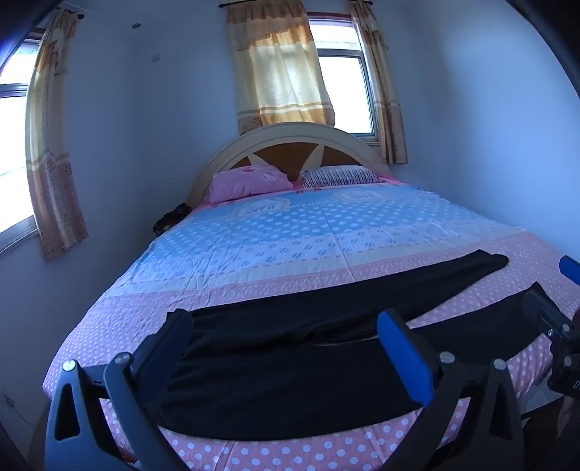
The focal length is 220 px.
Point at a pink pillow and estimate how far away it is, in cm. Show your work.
Position in the image: (240, 182)
Opposite edges: (209, 188), (285, 174)
Size in the image = √((285 − 209)² + (188 − 174)²) = 77 px
Physical size ≈ 57.3 cm
Distance from the camera = focal length × physical size / size in the image = 220 × 57.3 / 77 = 163.7 cm
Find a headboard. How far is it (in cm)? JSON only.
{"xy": [293, 148], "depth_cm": 179.4}
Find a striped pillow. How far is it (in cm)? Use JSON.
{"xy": [337, 175], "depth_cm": 161.5}
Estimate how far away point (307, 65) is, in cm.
150.0
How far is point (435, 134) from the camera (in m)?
1.701
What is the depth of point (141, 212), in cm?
183.4
